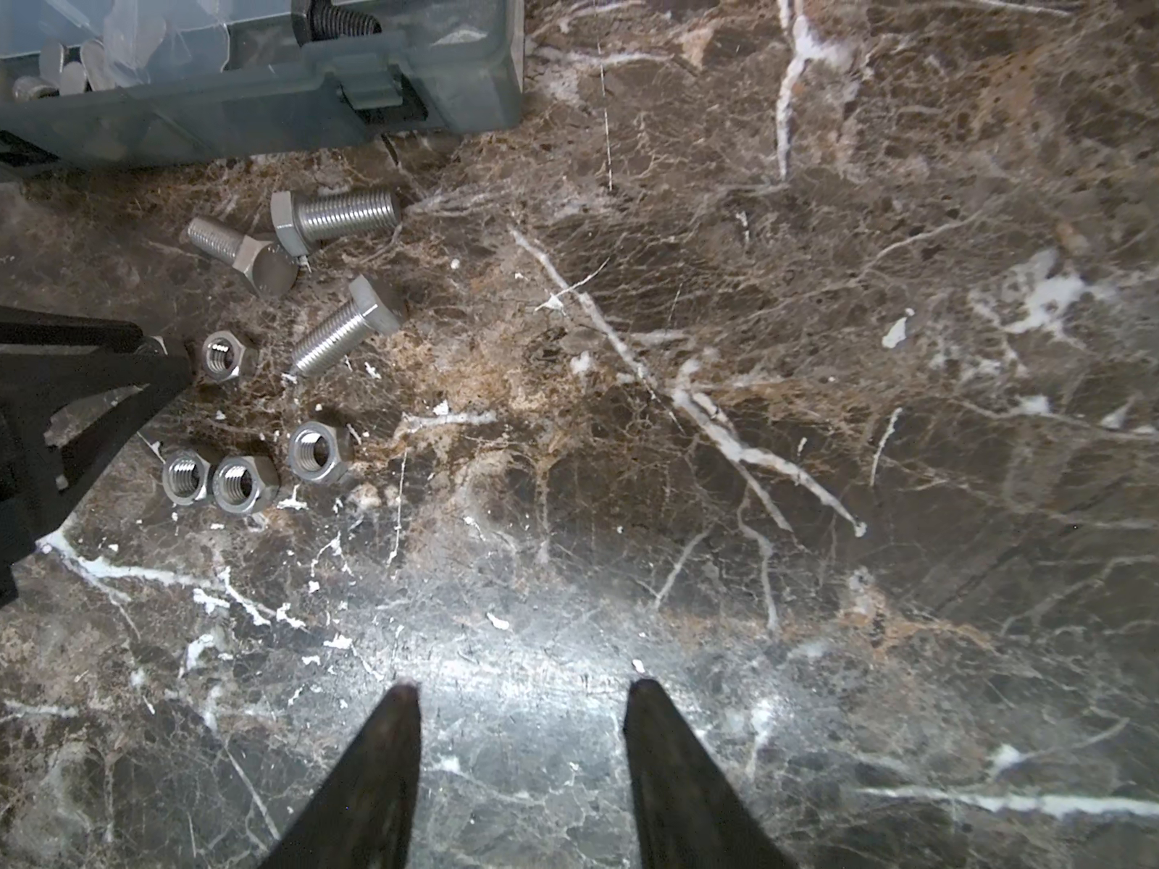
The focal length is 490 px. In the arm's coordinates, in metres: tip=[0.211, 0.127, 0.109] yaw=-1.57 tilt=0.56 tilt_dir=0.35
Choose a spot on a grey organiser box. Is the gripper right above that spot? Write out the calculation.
Grey organiser box: pixel (207, 113)
Going straight down, the gripper lands at: (579, 583)
Offset right in the image ≈ -0.142 m
Offset up in the image ≈ 0.174 m
Image right, in the arm's axes = (cos(yaw), sin(yaw)) = (cos(-1.57), sin(-1.57)) = (0.001, -1.000)
Image up, in the arm's axes = (-sin(yaw), cos(yaw)) = (1.000, 0.001)
Move = offset right × image right + offset up × image up = -0.142 × (0.001, -1.000) + 0.174 × (1.000, 0.001) = (0.174, 0.142) m
New position = tip + move = (0.211, 0.127) + (0.174, 0.142) = (0.385, 0.269) m
Length of the move = √(0.174² + 0.142²) = 0.225 m
Lined up (within 0.02 m)? 0.225 ≥ 0.02, so no
